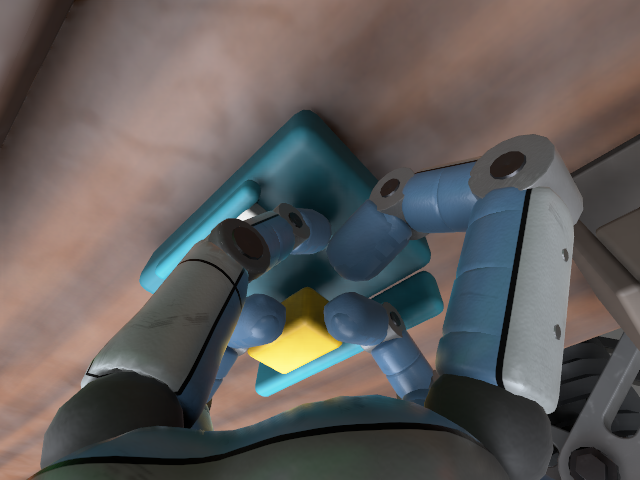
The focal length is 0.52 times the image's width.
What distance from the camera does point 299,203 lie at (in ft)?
0.408

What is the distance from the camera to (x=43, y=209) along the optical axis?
0.528 ft

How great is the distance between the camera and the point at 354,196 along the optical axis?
0.401 ft

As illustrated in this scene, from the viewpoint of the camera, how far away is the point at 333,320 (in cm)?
10.5

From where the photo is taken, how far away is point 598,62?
4.59 inches

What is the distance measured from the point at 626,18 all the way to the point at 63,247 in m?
0.248

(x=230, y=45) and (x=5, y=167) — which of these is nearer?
(x=230, y=45)

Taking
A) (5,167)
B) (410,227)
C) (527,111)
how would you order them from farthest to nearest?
(5,167) > (527,111) > (410,227)

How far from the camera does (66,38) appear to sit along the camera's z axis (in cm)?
11.6

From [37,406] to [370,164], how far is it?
0.343 metres

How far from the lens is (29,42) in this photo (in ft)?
0.282

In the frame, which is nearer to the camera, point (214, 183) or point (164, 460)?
point (164, 460)

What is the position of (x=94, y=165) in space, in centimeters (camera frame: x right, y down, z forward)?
(-9.5, -3.1, 14.6)

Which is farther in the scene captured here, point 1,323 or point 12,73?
point 1,323

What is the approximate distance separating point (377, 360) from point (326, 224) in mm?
50

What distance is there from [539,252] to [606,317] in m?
0.205

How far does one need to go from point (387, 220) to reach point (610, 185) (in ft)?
0.392

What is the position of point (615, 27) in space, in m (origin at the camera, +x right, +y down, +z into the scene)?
(0.094, -0.068, 0.110)

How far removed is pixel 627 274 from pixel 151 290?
0.178 m

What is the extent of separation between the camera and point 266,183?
4.70 inches

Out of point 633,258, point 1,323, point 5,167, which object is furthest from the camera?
point 1,323

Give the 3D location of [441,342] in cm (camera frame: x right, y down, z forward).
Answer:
(1.9, 1.6, 5.3)

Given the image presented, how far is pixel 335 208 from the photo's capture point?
0.411 feet
